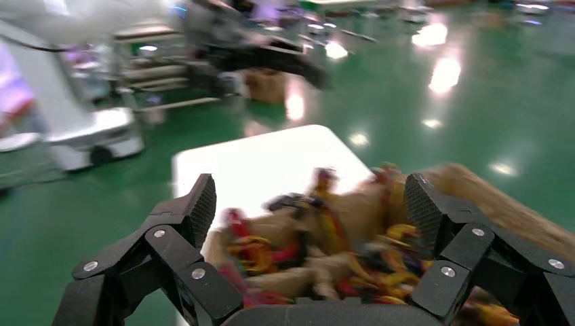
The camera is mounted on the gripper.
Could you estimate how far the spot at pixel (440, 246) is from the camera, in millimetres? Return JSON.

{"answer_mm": 117}

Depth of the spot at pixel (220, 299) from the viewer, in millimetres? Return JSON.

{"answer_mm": 74}

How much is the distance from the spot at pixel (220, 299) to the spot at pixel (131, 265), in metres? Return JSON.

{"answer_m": 0.037}

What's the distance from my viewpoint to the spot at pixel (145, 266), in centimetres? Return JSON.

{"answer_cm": 9.5}

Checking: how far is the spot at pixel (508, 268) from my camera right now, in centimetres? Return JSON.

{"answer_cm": 9.1}

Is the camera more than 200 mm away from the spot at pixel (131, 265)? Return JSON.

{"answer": false}

